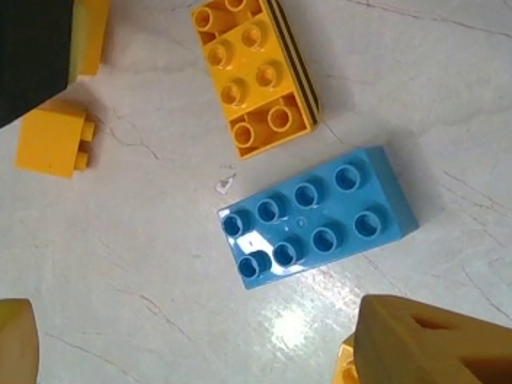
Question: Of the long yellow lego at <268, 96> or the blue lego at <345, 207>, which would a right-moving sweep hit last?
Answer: The blue lego.

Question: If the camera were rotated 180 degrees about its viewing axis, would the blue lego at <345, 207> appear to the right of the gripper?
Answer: No.

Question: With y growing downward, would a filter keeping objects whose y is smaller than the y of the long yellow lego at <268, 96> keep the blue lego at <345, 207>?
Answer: No.

